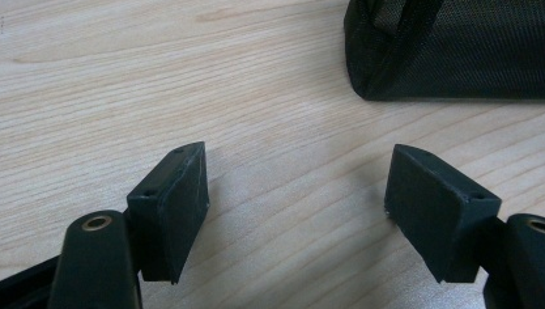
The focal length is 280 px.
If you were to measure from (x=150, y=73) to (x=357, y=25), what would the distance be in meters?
0.098

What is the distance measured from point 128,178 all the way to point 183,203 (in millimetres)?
50

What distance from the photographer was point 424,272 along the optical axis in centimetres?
9.5

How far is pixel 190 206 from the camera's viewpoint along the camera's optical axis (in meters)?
0.080

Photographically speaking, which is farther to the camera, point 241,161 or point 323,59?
point 323,59

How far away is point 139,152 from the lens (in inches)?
4.61

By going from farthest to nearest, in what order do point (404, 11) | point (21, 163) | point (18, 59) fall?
point (18, 59) → point (21, 163) → point (404, 11)

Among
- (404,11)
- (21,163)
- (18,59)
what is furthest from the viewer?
(18,59)

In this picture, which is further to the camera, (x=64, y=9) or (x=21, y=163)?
(x=64, y=9)

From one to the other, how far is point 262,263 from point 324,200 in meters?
0.032

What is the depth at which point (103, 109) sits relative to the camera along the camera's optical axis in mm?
127

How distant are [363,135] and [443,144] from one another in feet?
0.109

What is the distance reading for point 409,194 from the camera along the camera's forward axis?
0.077 meters

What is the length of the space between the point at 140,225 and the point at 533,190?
138mm

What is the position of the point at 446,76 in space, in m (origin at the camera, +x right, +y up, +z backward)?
(0.069, 0.031, -0.112)

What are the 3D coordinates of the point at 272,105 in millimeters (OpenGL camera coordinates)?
(0, 22, -128)

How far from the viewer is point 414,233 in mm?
75

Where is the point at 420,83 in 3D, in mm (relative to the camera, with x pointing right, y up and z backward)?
(60, 29, -115)

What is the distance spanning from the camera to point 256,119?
124 millimetres

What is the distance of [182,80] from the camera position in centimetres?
13.4

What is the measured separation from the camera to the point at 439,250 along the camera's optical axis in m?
0.065

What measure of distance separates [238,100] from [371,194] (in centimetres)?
7.0

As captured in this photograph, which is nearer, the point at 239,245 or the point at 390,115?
the point at 239,245
